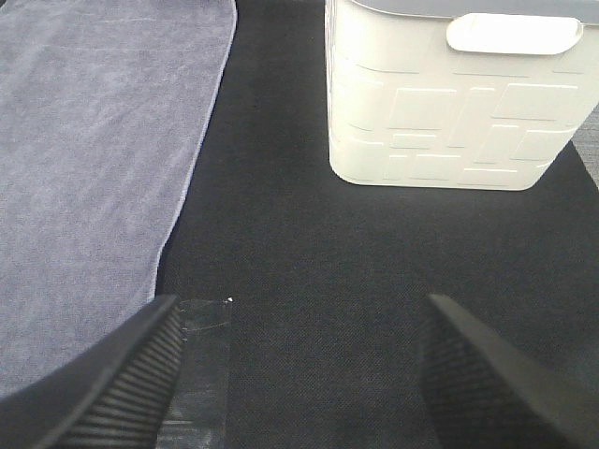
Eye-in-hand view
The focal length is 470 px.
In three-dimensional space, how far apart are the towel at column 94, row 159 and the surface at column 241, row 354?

approx. 260 mm

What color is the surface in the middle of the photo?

Black

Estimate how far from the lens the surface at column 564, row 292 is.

approx. 405 mm

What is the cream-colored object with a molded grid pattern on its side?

A plastic bin or basket

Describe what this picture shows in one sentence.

A cream-colored plastic container with a handle sits on a black surface beside a spread-out grey cloth, with blurry dark gripper fingers at the bottom edge.

